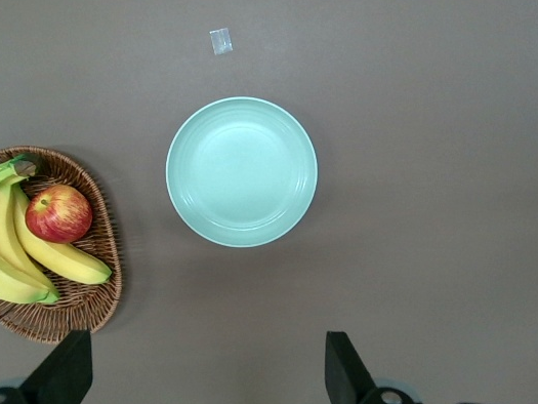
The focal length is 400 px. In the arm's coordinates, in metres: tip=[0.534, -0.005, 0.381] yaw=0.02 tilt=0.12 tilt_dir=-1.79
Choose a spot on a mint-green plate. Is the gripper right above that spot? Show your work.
Mint-green plate: pixel (242, 169)
Going straight down, the gripper lands at: (234, 179)
Gap right in the image ≈ 0.010 m
Gap up in the image ≈ 0.013 m
Image right, in the arm's axes = (cos(yaw), sin(yaw)) = (cos(0.02), sin(0.02)) = (1.000, 0.020)
Image up, in the arm's axes = (-sin(yaw), cos(yaw)) = (-0.020, 1.000)
Move = gap right * image right + gap up * image up = 0.010 * (1.000, 0.020) + 0.013 * (-0.020, 1.000) = (0.010, 0.013) m
New position = tip + move = (0.534, -0.005) + (0.010, 0.013) = (0.544, 0.008) m
Length of the move = sqrt(0.010^2 + 0.013^2) = 0.016 m
Lined up (within 0.02 m)? 0.016 < 0.02, so yes
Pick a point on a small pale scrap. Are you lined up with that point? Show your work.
Small pale scrap: pixel (221, 41)
Going straight down, the gripper lands at: (234, 179)
Gap right in the image ≈ -0.013 m
Gap up in the image ≈ 0.178 m
Image right, in the arm's axes = (cos(yaw), sin(yaw)) = (cos(0.02), sin(0.02)) = (1.000, 0.020)
Image up, in the arm's axes = (-sin(yaw), cos(yaw)) = (-0.020, 1.000)
Move = gap right * image right + gap up * image up = -0.013 * (1.000, 0.020) + 0.178 * (-0.020, 1.000) = (-0.017, 0.178) m
New position = tip + move = (0.534, -0.005) + (-0.017, 0.178) = (0.517, 0.173) m
Length of the move = sqrt((-0.017)^2 + 0.178^2) = 0.179 m
Lined up (within 0.02 m)? 0.179 >= 0.02, so no
